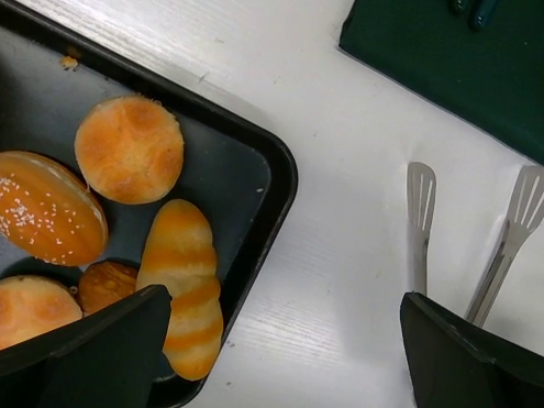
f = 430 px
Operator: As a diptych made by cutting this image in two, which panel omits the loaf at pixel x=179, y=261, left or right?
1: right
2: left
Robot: 1
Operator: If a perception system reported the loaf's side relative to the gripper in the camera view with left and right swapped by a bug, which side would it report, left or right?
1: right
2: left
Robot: 1
